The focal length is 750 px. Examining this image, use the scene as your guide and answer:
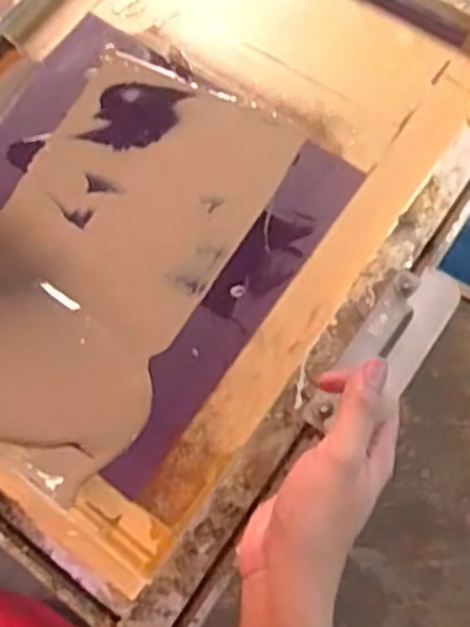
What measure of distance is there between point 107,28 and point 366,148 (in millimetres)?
232

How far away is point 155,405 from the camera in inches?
19.93

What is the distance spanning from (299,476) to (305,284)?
0.526 feet

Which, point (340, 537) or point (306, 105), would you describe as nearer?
point (340, 537)

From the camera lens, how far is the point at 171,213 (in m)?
0.547

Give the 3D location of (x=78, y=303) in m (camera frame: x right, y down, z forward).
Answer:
(-0.111, -0.008, 0.530)

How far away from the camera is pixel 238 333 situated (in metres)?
0.518

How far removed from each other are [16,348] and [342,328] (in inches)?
8.76

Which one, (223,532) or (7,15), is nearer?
(223,532)

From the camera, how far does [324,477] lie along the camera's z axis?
0.399m

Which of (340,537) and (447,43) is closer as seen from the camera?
(340,537)

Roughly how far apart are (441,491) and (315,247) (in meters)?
1.089

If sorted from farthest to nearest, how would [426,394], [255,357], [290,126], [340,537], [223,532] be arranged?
[426,394], [290,126], [255,357], [223,532], [340,537]

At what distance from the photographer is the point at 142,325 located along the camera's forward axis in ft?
1.716

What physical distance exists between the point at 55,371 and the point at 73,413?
3.2 cm

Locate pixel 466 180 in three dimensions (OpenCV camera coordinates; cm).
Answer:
(16.0, -9.3, 52.0)

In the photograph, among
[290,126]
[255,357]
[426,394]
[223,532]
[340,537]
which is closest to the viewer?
[340,537]

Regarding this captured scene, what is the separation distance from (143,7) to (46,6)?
0.261 feet

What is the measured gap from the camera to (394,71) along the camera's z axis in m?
0.577

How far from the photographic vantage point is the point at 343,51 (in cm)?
58.4

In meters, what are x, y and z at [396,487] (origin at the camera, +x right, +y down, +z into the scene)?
(0.310, 0.331, 1.498)

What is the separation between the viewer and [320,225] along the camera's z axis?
0.537 m

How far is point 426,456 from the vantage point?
60.20 inches
